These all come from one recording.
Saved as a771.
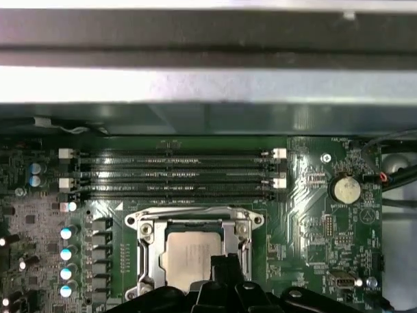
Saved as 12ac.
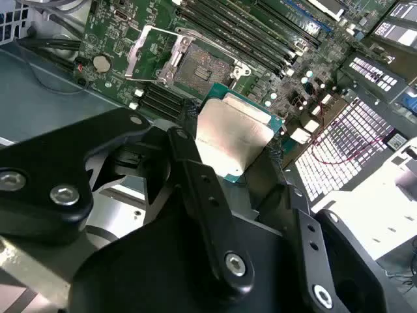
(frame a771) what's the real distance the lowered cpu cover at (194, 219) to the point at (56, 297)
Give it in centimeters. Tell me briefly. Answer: Just about 11.8 cm.
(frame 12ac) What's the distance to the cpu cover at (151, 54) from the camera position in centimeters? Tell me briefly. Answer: Looks like 31.0 cm.
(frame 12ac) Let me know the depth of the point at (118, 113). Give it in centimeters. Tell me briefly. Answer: Estimated at 10.2 cm.
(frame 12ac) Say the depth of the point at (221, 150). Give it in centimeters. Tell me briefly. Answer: 15.3 cm or so.
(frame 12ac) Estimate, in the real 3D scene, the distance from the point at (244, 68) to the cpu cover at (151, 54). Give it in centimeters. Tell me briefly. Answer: Straight line: 11.4 cm.
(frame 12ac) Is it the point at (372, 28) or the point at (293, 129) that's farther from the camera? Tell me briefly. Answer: Probably the point at (293, 129).
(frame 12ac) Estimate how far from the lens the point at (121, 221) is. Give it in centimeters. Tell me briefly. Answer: Roughly 41.6 cm from the viewpoint.
